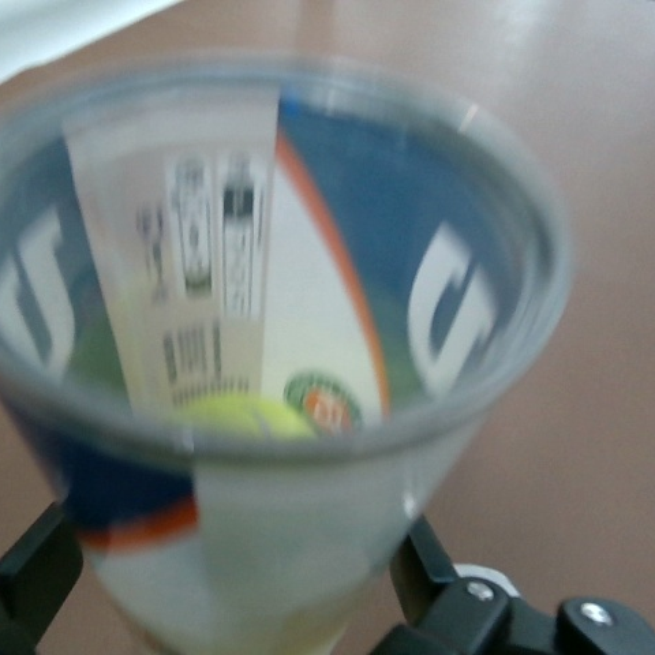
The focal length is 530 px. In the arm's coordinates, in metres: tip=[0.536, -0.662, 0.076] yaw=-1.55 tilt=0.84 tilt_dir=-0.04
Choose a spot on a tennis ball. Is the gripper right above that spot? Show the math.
Tennis ball: at (244, 415)
Spot straight below the gripper: (235, 605)
Offset right in the picture ~ 0.002 m
Offset up in the picture ~ 0.058 m
Picture right, in the arm's axes = (cos(yaw), sin(yaw)) = (cos(-1.55), sin(-1.55)) = (0.021, -1.000)
Picture up, in the arm's axes = (-sin(yaw), cos(yaw)) = (1.000, 0.021)
Move = offset right * picture right + offset up * picture up = 0.002 * (0.021, -1.000) + 0.058 * (1.000, 0.021) = (0.058, -0.001) m
Target = tip + move = (0.536, -0.662) + (0.058, -0.001) = (0.594, -0.663) m
Length of the move = sqrt(0.058**2 + (-0.001)**2) = 0.058 m
Lined up (within 0.02 m)? 0.058 >= 0.02, so no
